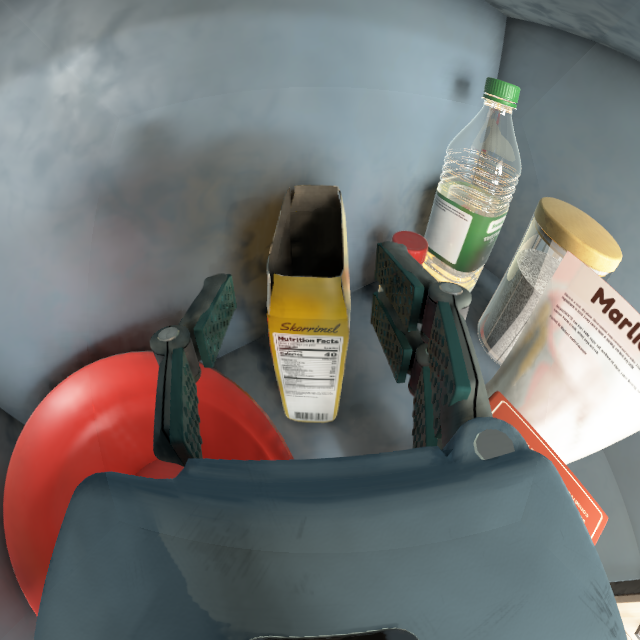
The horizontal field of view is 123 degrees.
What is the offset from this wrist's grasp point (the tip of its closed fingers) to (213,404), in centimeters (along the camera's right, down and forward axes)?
(-7.3, 7.1, 7.6)

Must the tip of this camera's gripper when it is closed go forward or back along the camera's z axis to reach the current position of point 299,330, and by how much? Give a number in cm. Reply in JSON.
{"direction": "forward", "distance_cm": 2.9}

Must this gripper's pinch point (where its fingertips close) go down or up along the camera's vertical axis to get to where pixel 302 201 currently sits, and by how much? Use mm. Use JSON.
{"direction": "up", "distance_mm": 84}

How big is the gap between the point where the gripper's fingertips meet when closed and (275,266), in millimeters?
60

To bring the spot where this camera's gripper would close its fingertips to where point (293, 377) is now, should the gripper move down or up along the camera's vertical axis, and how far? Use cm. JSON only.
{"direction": "down", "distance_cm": 4.7}

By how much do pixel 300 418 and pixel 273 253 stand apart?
159 millimetres

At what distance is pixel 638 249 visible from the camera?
0.632 ft

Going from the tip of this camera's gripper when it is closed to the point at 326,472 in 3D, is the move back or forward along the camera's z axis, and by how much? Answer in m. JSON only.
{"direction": "back", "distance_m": 0.089}

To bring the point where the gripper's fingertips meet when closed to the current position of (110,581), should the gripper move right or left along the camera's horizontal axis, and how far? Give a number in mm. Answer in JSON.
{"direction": "left", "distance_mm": 19}

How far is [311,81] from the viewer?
0.542 feet

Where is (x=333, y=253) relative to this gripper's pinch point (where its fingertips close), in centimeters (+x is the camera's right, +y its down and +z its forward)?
(1.9, -5.1, 12.7)

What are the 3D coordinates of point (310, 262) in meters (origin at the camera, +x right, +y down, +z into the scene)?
(-0.009, -0.052, 0.266)

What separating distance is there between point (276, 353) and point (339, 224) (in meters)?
0.120

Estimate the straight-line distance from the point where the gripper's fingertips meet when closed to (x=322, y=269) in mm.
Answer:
147

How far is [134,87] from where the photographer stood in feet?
0.354

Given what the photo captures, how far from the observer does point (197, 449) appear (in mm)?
70

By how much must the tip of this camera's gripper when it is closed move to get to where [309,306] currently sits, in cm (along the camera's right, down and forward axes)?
(0.1, 0.1, 1.7)

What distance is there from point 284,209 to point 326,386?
12.8 centimetres

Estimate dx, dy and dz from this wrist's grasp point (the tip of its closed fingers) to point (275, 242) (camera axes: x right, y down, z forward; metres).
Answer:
(-0.019, -0.036, 0.034)

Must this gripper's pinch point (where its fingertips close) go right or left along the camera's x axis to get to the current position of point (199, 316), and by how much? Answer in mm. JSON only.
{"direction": "left", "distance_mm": 38}
